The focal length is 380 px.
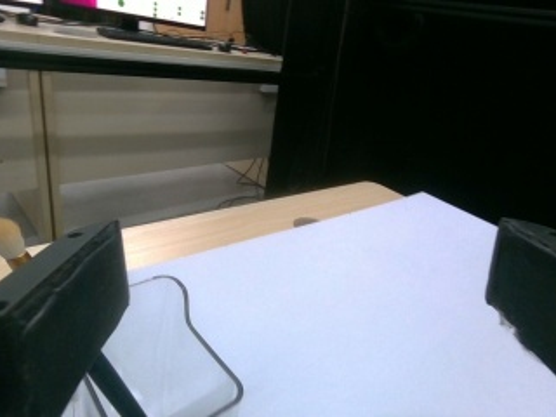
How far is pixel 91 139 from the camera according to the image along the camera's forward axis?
135.7cm

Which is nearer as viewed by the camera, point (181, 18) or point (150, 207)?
point (181, 18)

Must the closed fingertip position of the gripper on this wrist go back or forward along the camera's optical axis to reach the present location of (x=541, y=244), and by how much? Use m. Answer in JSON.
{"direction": "back", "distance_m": 0.038}

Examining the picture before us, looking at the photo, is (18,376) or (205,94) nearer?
(18,376)

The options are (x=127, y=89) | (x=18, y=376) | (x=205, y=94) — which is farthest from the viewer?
(x=205, y=94)

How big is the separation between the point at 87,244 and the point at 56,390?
0.087ft

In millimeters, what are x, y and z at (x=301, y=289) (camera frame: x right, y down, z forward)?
(21, 73, 343)

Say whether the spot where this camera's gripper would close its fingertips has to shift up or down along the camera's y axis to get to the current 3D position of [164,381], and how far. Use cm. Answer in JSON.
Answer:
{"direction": "down", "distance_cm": 7.3}

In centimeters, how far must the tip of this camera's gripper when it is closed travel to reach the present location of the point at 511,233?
5.4

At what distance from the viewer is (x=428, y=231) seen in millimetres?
507

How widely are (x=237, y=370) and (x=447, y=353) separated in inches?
6.77

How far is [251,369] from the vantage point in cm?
25.3

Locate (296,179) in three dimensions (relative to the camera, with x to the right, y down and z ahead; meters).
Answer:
(0.076, -0.122, 1.600)

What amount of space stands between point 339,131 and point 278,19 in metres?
0.83

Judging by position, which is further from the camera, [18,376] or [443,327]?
[443,327]

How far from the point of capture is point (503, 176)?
116.5 cm

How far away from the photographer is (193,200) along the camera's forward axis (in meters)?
1.96

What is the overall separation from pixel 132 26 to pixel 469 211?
1528 mm

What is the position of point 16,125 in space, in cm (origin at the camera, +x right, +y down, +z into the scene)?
(-81.8, -25.8, 115.1)

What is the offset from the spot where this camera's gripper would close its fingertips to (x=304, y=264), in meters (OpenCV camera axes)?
(0.020, 0.049, 0.267)

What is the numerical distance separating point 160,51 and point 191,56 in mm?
130

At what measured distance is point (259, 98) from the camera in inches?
72.76

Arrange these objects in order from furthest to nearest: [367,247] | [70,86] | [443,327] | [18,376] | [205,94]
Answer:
[205,94] → [70,86] → [367,247] → [443,327] → [18,376]

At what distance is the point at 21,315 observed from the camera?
0.05 meters

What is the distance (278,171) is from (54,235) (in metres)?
0.90

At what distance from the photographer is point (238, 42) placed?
212.7 centimetres

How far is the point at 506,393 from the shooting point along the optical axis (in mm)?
277
